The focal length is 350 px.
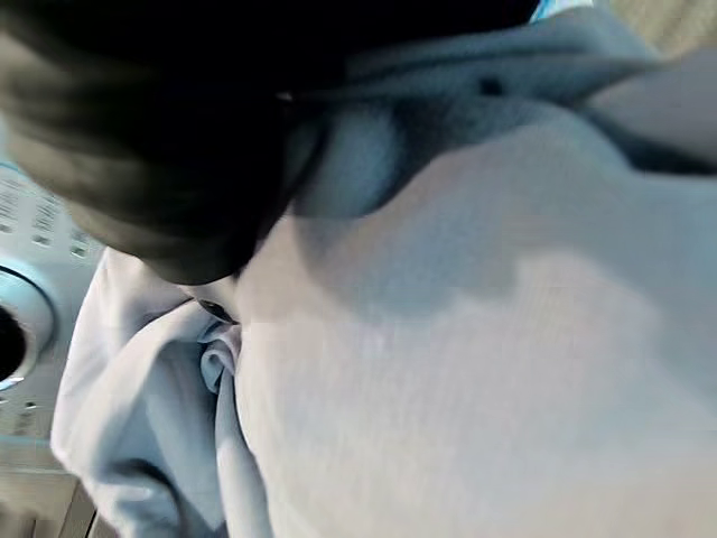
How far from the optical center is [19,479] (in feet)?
0.733

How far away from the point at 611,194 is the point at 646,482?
0.037 m

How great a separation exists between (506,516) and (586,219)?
0.147ft

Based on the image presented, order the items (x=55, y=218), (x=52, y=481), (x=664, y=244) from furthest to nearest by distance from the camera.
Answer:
(x=52, y=481), (x=55, y=218), (x=664, y=244)

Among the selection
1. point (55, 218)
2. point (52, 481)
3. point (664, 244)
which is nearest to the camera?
point (664, 244)

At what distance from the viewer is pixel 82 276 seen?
18.9 centimetres

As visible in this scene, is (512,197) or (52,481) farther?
(52,481)

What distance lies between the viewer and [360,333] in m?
0.063

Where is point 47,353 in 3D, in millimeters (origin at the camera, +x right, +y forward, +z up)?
(-167, 200, -39)

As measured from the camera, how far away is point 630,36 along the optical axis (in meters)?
0.053

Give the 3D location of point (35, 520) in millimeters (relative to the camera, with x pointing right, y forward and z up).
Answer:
(-211, 239, -162)

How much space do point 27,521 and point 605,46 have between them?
371mm

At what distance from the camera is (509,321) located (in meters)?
0.053

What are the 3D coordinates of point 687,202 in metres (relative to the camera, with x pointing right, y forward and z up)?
(0.044, 0.044, 0.010)

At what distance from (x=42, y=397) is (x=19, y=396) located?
0.011 metres

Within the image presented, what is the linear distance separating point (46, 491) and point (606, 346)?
32.4 cm

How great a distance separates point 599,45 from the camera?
0.050 metres

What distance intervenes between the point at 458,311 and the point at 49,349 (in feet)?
0.771

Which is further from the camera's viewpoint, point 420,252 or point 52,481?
point 52,481

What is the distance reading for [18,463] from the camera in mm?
219

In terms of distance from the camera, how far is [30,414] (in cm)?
21.0

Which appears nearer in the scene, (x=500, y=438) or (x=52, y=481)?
(x=500, y=438)

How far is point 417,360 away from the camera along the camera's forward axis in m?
0.060
